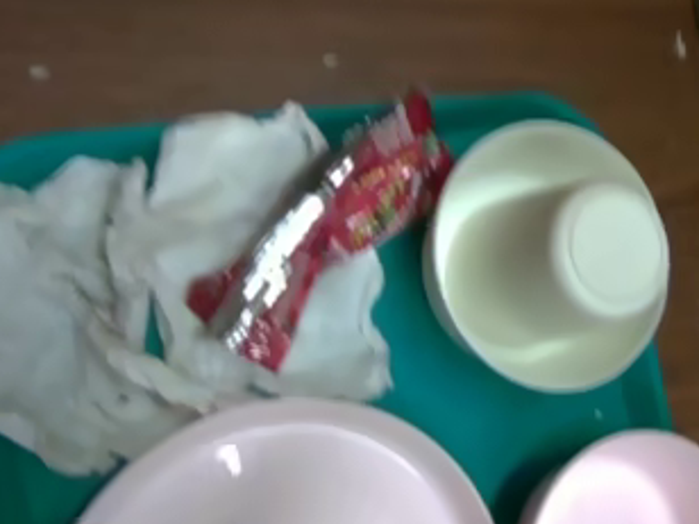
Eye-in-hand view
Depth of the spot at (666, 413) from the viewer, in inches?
14.2 inches
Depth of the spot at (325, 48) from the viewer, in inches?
14.2 inches
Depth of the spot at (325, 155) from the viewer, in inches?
13.1 inches
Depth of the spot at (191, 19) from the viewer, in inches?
13.7 inches
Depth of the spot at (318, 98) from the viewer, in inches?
14.0 inches
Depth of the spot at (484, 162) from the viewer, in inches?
12.5 inches
